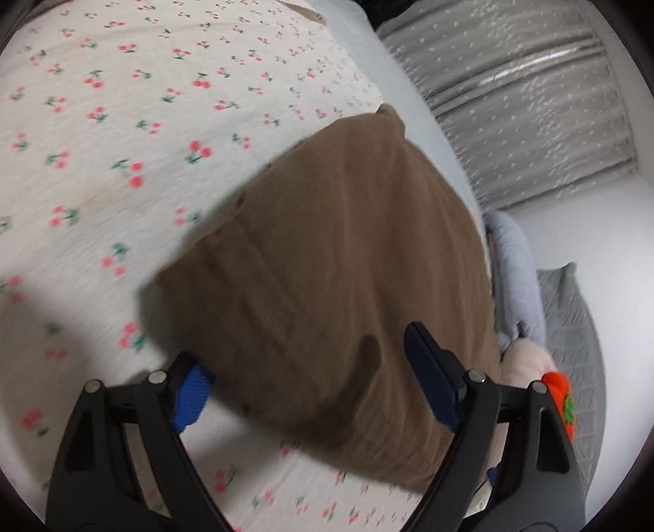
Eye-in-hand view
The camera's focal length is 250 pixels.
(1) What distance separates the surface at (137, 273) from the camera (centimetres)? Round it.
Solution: 8 centimetres.
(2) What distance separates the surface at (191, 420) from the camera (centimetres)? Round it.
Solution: 7 centimetres.
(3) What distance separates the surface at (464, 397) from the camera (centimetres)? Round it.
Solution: 7 centimetres.
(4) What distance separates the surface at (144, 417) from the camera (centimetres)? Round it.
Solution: 5 centimetres.
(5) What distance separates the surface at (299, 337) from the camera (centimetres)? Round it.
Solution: 9 centimetres.
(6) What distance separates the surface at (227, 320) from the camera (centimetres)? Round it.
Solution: 8 centimetres.
